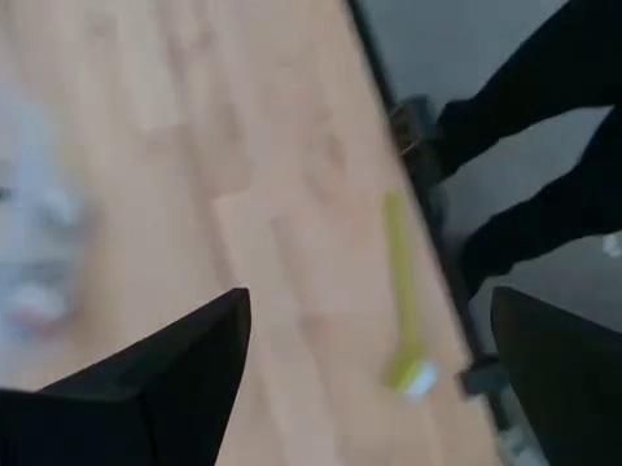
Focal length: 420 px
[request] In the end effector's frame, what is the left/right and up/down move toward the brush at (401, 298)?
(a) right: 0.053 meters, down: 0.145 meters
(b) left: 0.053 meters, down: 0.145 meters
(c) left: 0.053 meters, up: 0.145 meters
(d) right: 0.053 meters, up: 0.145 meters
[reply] (a)
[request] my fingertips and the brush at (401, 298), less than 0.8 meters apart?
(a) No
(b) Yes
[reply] (b)
